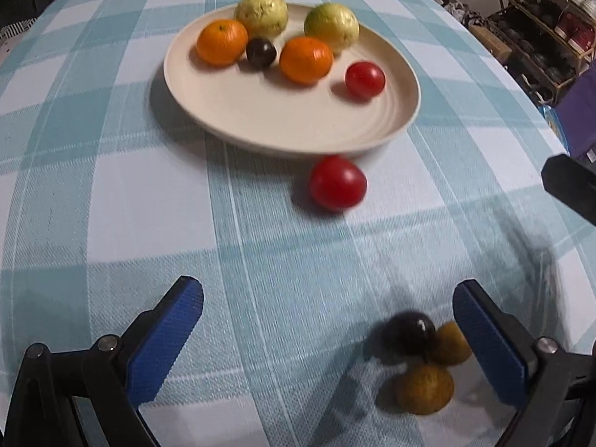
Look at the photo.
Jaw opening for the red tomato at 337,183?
Best guess: 1.3 in.
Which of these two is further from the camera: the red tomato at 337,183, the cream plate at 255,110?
The more distant is the cream plate.
